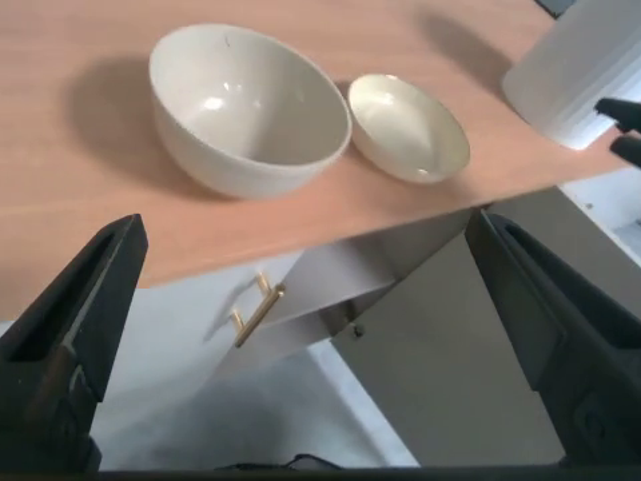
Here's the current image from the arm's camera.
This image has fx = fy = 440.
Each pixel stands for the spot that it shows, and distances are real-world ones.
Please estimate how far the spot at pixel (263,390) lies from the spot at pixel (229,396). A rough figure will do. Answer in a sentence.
Going straight from the spot at pixel (263,390) to the spot at pixel (229,396) covers 0.08 m.

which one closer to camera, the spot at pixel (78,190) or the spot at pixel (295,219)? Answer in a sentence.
Between the spot at pixel (78,190) and the spot at pixel (295,219), the one closer to the camera is the spot at pixel (78,190).

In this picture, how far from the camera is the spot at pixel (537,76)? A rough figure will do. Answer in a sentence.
The spot at pixel (537,76) sits 0.58 m from the camera.

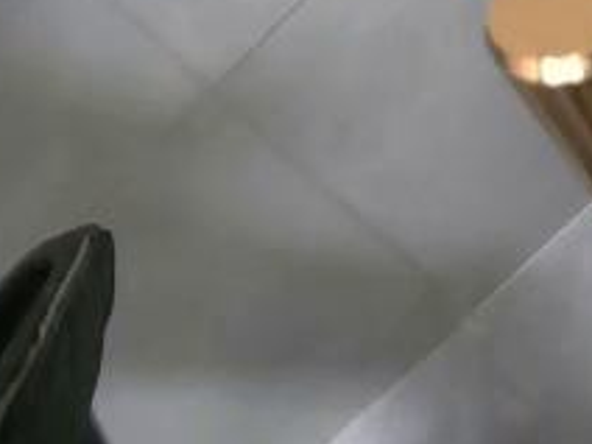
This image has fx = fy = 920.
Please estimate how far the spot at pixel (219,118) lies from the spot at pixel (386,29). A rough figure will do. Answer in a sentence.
Going straight from the spot at pixel (219,118) to the spot at pixel (386,29) covers 0.13 m.

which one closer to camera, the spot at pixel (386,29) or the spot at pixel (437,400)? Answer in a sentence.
Between the spot at pixel (386,29) and the spot at pixel (437,400), the one closer to the camera is the spot at pixel (386,29).

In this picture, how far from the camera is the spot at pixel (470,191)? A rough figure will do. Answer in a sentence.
The spot at pixel (470,191) sits 0.75 m from the camera.

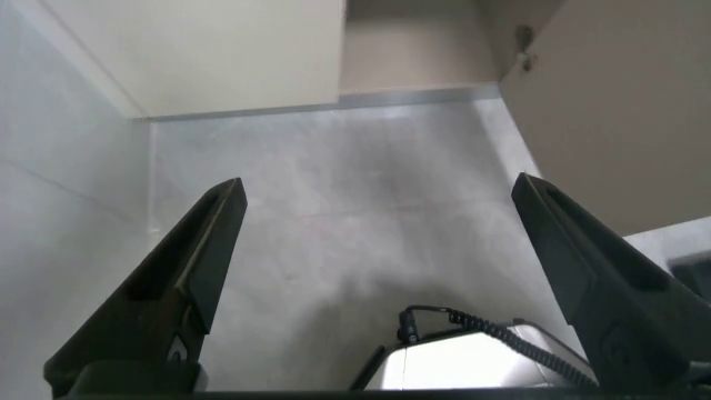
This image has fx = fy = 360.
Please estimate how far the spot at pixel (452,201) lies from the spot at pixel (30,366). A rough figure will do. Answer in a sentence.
Going straight from the spot at pixel (452,201) to the spot at pixel (30,366) covers 0.77 m.

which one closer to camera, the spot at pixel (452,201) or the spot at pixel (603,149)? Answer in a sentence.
Between the spot at pixel (452,201) and the spot at pixel (603,149), the one closer to the camera is the spot at pixel (603,149).

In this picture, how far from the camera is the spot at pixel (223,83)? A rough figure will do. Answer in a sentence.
The spot at pixel (223,83) sits 0.65 m from the camera.

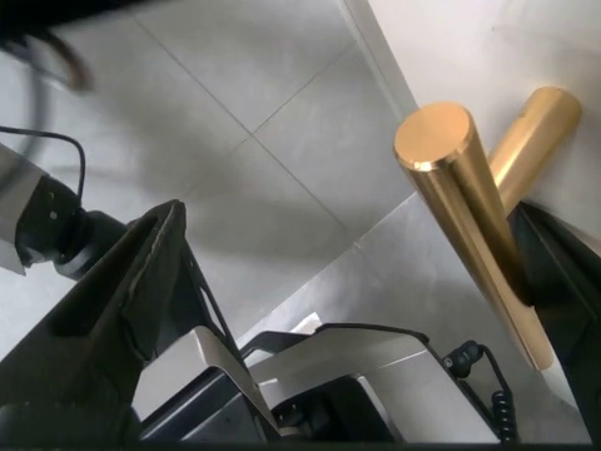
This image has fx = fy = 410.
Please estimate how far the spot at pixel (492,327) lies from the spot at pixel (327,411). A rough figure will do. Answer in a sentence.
Going straight from the spot at pixel (492,327) to the spot at pixel (327,411) covers 0.31 m.

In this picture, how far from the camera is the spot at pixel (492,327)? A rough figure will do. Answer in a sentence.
The spot at pixel (492,327) sits 0.69 m from the camera.

